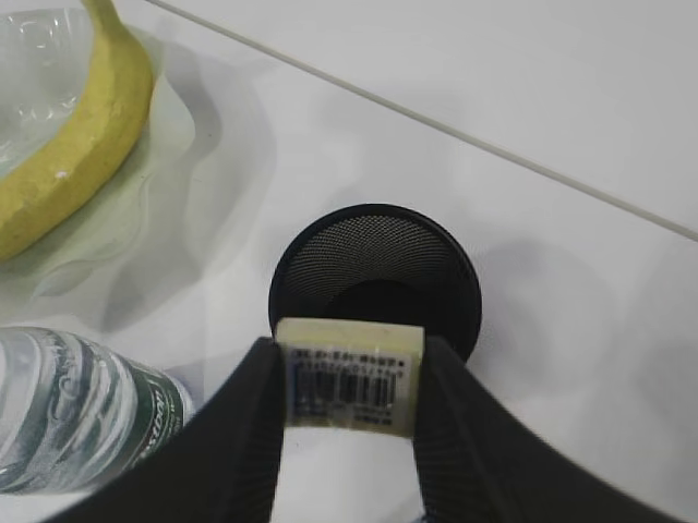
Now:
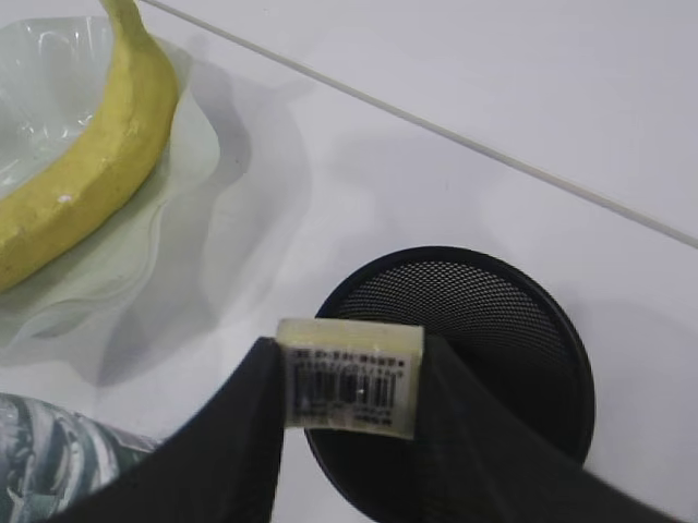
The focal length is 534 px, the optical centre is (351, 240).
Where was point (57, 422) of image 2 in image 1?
[88, 348]
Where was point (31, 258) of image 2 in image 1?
[35, 227]
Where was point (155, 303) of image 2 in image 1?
[146, 261]
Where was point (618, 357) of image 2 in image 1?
[527, 287]
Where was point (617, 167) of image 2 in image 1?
[533, 130]
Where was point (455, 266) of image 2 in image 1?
[385, 219]
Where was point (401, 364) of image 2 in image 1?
moved
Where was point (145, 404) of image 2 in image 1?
[146, 344]
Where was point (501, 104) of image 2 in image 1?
[438, 77]
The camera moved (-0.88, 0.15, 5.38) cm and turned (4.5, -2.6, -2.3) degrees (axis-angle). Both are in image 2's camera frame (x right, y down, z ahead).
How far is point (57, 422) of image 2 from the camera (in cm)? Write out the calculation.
Match in image 1: (88, 348)
Lens distortion: small
Corrected for the turn = (88, 348) rotated by (-4.5, 2.6, 2.3) degrees = (108, 379)
Parallax in x = 108 - 57 = 51 px
Pixels from centre = 108 - 351 = -243 px
Depth = (focal length * move right - pixels from centre * move ahead) / parallax = (534 * (-0.88) - (-243) * 5.38) / 51 = (-469.92 - (-1307.34)) / 51 = 837.42 / 51 = 16.4 cm
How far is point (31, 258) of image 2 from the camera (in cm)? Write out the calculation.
Match in image 1: (35, 227)
Lens distortion: small
Corrected for the turn = (35, 227) rotated by (-4.5, 2.6, 2.3) degrees = (67, 257)
Parallax in x = 67 - 31 = 36 px
Pixels from centre = 67 - 351 = -284 px
Depth = (focal length * move right - pixels from centre * move ahead) / parallax = (534 * (-0.88) - (-284) * 5.38) / 36 = (-469.92 - (-1527.92)) / 36 = 1058 / 36 = 29.4 cm
